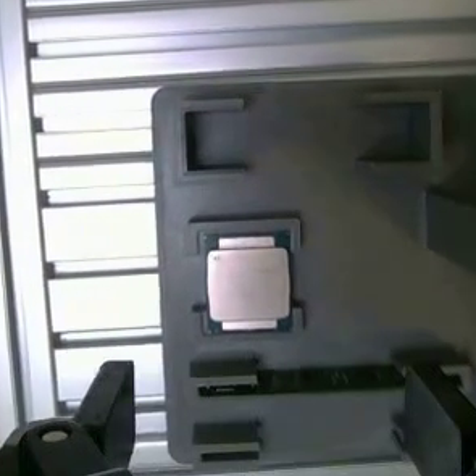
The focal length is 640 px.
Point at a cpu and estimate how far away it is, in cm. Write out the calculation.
Location: (249, 279)
Opposite edges: (249, 236), (249, 329)
Size in pixels = 329 - 236 = 93 px
Physical size ≈ 4.8 cm
Depth = focal length × physical size / size in pixels = 640 × 4.8 / 93 = 33.0 cm
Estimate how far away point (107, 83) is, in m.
0.333
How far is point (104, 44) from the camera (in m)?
0.331
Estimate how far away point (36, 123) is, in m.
0.336
